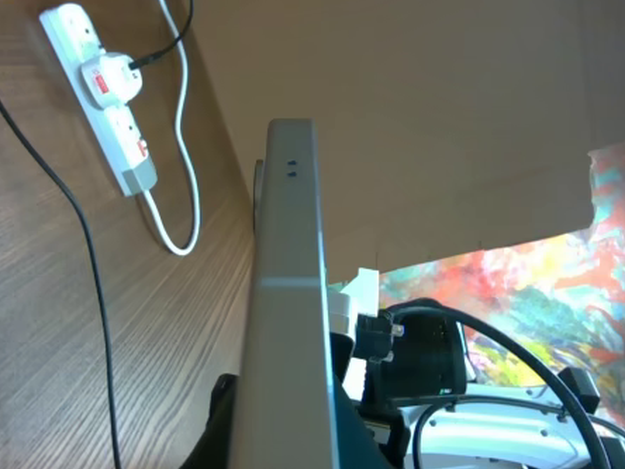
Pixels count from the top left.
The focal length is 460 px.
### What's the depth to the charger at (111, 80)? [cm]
about 44.1 cm

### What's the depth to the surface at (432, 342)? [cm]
about 29.2 cm

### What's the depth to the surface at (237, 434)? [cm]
about 6.2 cm

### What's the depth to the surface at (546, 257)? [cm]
about 240.5 cm

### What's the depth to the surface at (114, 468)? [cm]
about 40.3 cm

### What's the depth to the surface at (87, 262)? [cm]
about 42.6 cm

